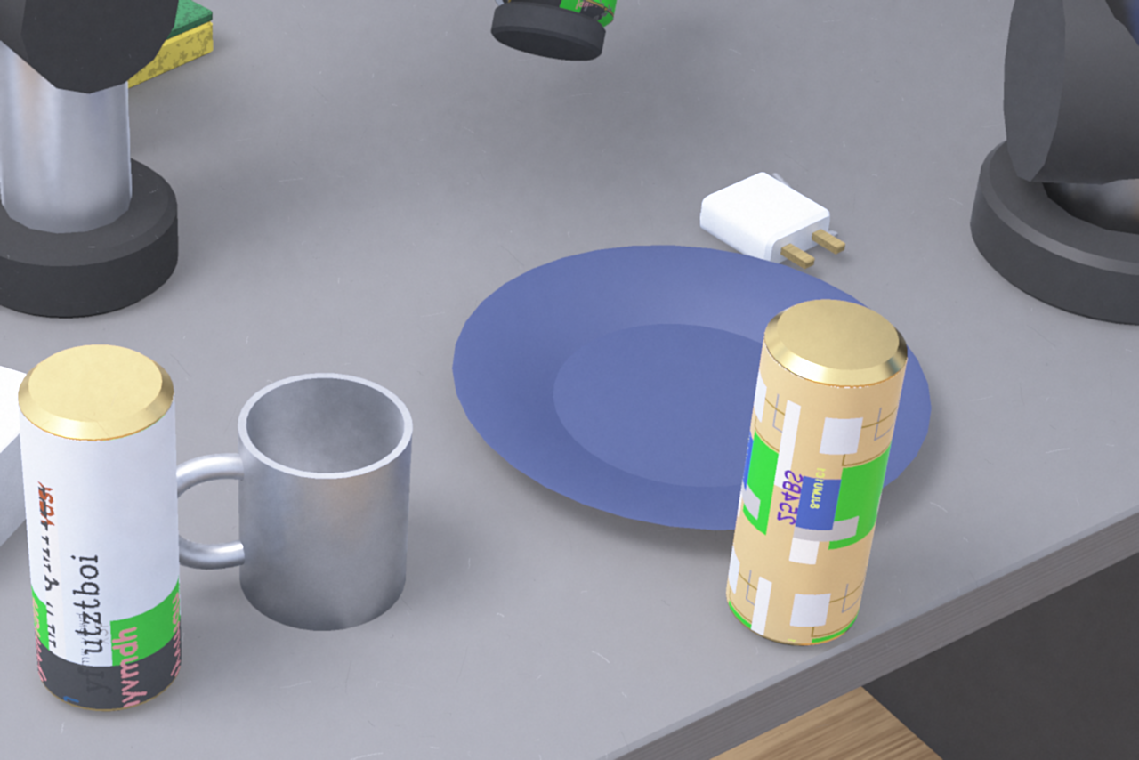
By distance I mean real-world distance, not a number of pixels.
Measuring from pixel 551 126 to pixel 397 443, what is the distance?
0.363m

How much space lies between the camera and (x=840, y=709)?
202.6 cm

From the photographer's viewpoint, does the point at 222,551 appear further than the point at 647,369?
No

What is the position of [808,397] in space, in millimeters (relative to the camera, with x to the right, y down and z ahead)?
(86, 6, 870)

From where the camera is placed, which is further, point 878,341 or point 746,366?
point 746,366

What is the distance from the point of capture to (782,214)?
1.165 m

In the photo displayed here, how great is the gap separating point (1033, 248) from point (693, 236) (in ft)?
0.539

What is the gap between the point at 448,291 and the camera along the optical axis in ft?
3.692

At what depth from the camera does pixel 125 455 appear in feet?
2.674

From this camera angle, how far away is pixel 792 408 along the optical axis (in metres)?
0.877

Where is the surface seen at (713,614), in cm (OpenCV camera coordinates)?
(5.7, 9.3, 95.5)

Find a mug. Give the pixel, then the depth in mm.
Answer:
(313, 521), 898 mm

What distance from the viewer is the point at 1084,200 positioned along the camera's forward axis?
1.146 m

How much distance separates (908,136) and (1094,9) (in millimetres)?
200

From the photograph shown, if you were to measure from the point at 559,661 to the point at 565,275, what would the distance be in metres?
0.245

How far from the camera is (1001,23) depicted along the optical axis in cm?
139.0

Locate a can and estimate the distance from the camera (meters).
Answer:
(814, 470), 0.887 meters

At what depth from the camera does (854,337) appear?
0.882 meters

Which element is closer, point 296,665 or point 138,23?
point 296,665
